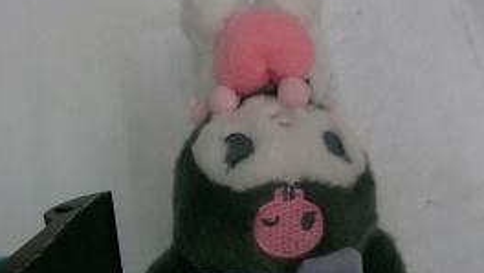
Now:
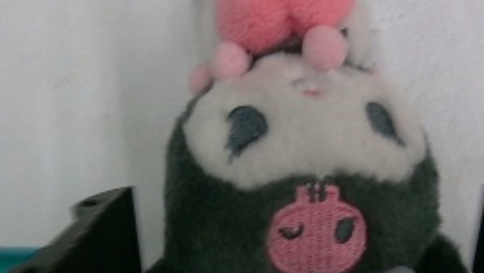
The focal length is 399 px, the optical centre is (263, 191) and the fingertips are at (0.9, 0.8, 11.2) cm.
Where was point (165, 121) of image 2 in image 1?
[164, 145]
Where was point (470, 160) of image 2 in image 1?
[407, 176]
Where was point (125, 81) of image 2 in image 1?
[130, 111]
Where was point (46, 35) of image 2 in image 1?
[62, 72]
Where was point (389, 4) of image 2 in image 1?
[344, 55]
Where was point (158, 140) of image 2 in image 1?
[159, 159]
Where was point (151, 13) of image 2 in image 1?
[152, 56]
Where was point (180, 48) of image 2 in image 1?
[177, 85]
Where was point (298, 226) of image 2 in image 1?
[275, 217]
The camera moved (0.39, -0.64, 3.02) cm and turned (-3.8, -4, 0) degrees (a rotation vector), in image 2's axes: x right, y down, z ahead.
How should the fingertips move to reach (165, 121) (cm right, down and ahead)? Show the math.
In image 1: (164, 145)
Lens distortion: small
Without the rotation = (164, 145) rotated by (3.8, 4, 0) degrees = (192, 119)
Disparity in x = 192 - 165 = 27 px
Pixels from centre = 192 - 263 = -71 px
Depth = (focal length × move right - pixels from centre × move ahead) / disparity = (399 × 0.39 - (-71) × 3.02) / 27 = (155.61 - (-214.42)) / 27 = 370.03 / 27 = 13.7 cm
Right of the camera = (x - centre x) × depth / focal length = (165 - 263) × 13.7 / 399 = -3.4 cm
Down from the camera = (y - centre y) × depth / focal length = (121 - 191) × 13.7 / 399 = -2.4 cm
From the fingertips = (right, down, depth) - fingertips = (-3.4, -2.4, 13.7) - (0.9, 0.8, 11.2) = (-4.3, -3.2, 2.5) cm
Between the fingers? no
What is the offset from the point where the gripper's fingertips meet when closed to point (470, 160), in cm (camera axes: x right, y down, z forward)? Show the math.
In image 1: (407, 176)
Lens distortion: small
Without the rotation = (407, 176) rotated by (3.8, 4, 0) degrees = (440, 149)
Disparity in x = 440 - 470 = -30 px
Pixels from centre = 440 - 263 = 177 px
Depth = (focal length × move right - pixels from centre × move ahead) / disparity = (399 × 0.39 - 177 × 3.02) / (-30) = (155.61 - 534.54) / (-30) = -378.93 / (-30) = 12.6 cm
Right of the camera = (x - centre x) × depth / focal length = (470 - 263) × 12.6 / 399 = 6.5 cm
Down from the camera = (y - centre y) × depth / focal length = (160 - 191) × 12.6 / 399 = -1.0 cm
From the fingertips = (right, down, depth) - fingertips = (6.5, -1.0, 12.6) - (0.9, 0.8, 11.2) = (5.6, -1.8, 1.4) cm
Between the fingers? no
